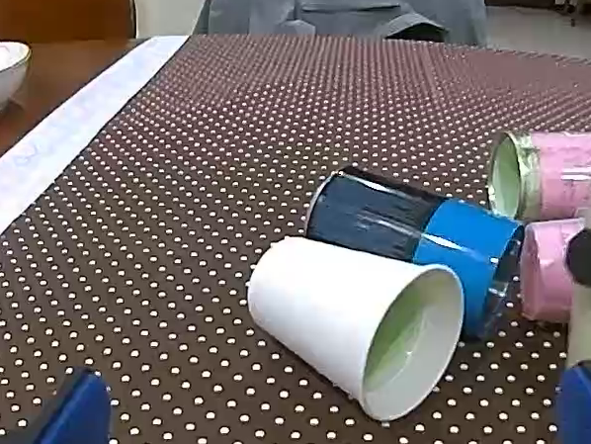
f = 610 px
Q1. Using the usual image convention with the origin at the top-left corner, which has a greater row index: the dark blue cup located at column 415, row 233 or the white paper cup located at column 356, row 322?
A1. the white paper cup

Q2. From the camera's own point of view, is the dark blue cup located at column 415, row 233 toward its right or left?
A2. right

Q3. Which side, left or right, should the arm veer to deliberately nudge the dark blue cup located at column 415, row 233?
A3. right

